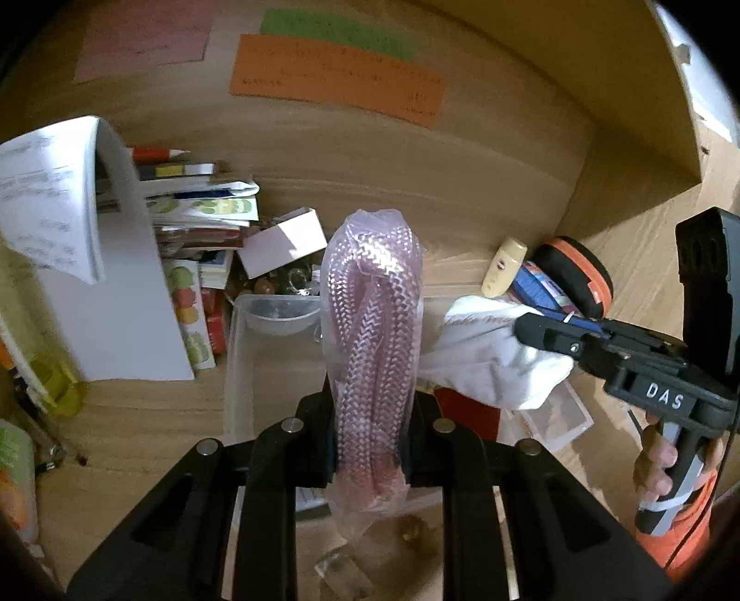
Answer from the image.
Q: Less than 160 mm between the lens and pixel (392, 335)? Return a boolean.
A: True
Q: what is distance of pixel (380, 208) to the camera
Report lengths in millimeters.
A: Around 303 mm.
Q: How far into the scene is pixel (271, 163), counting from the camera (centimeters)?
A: Around 23.1 cm.
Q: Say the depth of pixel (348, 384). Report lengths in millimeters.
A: Around 77 mm.
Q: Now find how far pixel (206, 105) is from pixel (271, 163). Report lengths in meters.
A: Around 0.087 m.
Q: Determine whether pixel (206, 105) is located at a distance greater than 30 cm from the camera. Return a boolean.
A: False
